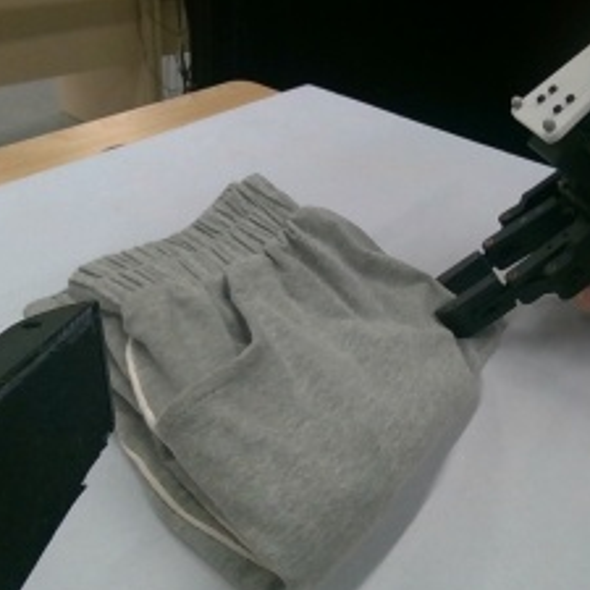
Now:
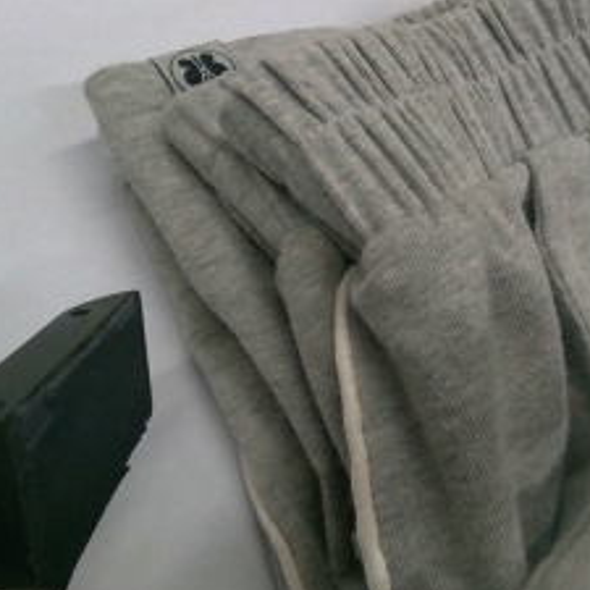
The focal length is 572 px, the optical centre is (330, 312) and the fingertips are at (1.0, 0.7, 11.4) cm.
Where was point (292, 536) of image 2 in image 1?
[141, 452]
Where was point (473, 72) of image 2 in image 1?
[193, 248]
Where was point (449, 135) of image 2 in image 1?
[172, 270]
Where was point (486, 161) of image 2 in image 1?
[197, 274]
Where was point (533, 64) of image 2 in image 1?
[225, 235]
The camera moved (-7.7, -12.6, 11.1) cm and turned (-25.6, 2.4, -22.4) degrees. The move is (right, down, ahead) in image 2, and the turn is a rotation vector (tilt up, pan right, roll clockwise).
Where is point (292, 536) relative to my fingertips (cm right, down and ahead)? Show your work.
In image 1: (141, 452)
Lens distortion: small
Corrected for the turn = (141, 452) rotated by (25.6, -2.4, 22.4) degrees = (120, 107)
Parallax in y = 107 − 536 = -429 px
Pixels from centre = 107 − 312 = -205 px
Depth = (focal length × move down − pixels from centre × move ahead) / parallax = (572 × (-12.6) − (-205) × 11.1) / (-429) = (-7207.2 − (-2275.5)) / (-429) = -4931.7 / (-429) = 11.5 cm
Right of the camera = (x − centre x) × depth / focal length = (292 − 330) × 11.5 / 572 = -0.8 cm
Down from the camera = (y − centre y) × depth / focal length = (536 − 312) × 11.5 / 572 = 4.5 cm
Offset = (right, down, depth) − fingertips = (-0.8, 4.5, 11.5) − (1.0, 0.7, 11.4) = (-1.8, 3.8, 0.1) cm
If I closed now, would that point be between the fingertips? no
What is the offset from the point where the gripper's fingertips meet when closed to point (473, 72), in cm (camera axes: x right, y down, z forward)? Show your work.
In image 1: (193, 248)
Lens distortion: small
Corrected for the turn = (193, 248) rotated by (25.6, -2.4, 22.4) degrees = (237, -109)
Parallax in x = 237 − 473 = -236 px
Pixels from centre = 237 − 330 = -93 px
Depth = (focal length × move right − pixels from centre × move ahead) / parallax = (572 × (-7.7) − (-93) × 11.1) / (-236) = (-4404.4 − (-1032.3)) / (-236) = -3372.1 / (-236) = 14.3 cm
Right of the camera = (x − centre x) × depth / focal length = (473 − 330) × 14.3 / 572 = 3.6 cm
Down from the camera = (y − centre y) × depth / focal length = (72 − 312) × 14.3 / 572 = -6.0 cm
Offset = (right, down, depth) − fingertips = (3.6, -6.0, 14.3) − (1.0, 0.7, 11.4) = (2.6, -6.7, 2.9) cm
If I closed now, would that point be between the fingertips? no
